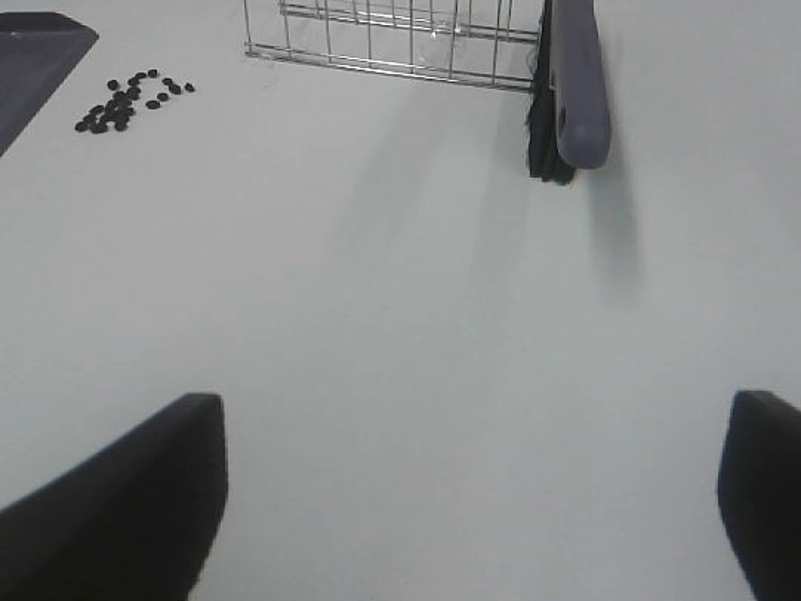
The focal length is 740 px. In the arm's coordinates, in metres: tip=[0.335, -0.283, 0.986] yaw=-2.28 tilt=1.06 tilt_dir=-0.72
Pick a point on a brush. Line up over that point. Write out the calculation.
Brush: pixel (570, 64)
Spot straight below the gripper: below the picture
Error right in the picture ≈ 0.064 m
Error up in the picture ≈ 0.306 m
Picture right, in the arm's axes = (cos(yaw), sin(yaw)) = (cos(-2.28), sin(-2.28)) = (-0.651, -0.759)
Picture up, in the arm's axes = (-sin(yaw), cos(yaw)) = (0.759, -0.651)
Move = error right * picture right + error up * picture up = 0.064 * (-0.651, -0.759) + 0.306 * (0.759, -0.651) = (0.191, -0.248) m
Goal = tip + move = (0.335, -0.283) + (0.191, -0.248) = (0.526, -0.531) m
Distance to move = sqrt(0.191^2 + (-0.248)^2) = 0.313 m
Lined up already (within 0.02 m)? 0.313 >= 0.02, so no
